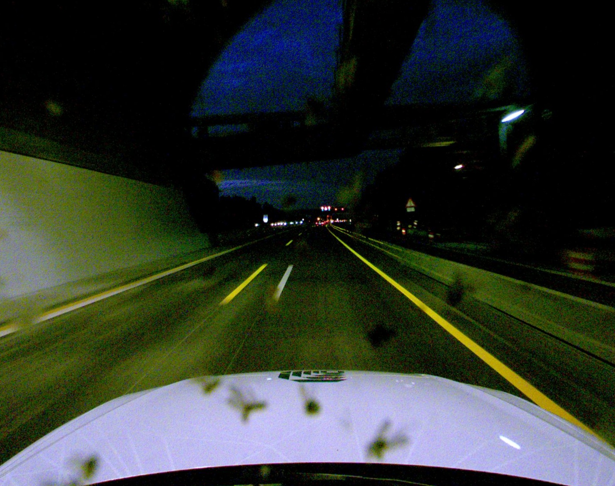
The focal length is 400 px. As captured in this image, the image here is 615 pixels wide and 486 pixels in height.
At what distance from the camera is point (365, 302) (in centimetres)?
747

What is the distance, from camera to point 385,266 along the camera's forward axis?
12844 millimetres

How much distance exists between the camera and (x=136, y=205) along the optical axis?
47.8ft

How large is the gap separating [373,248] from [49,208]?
14455 millimetres

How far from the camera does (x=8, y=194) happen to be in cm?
842

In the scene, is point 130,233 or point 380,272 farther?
point 130,233

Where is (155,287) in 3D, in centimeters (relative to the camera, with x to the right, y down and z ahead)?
(-352, 101, 949)

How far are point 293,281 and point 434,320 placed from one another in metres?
4.54

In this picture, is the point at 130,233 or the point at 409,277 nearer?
the point at 409,277

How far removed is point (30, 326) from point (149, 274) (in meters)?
5.71

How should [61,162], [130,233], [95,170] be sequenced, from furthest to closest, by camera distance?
[130,233] > [95,170] > [61,162]

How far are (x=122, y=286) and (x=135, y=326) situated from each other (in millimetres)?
4170

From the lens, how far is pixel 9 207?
8504 mm

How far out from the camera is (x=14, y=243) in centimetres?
867

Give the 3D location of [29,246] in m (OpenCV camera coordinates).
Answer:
(-6.28, 0.07, 9.14)

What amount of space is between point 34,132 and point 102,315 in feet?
15.6

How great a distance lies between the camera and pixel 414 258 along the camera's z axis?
11.9 metres

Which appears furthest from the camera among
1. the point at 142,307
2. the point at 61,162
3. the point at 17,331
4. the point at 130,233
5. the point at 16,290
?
the point at 130,233

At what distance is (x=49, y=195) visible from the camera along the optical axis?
385 inches

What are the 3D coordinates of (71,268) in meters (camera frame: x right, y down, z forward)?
(-6.13, 0.64, 10.55)

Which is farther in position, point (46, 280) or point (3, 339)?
point (46, 280)

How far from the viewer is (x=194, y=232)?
21.6 metres

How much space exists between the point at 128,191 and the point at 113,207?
97cm
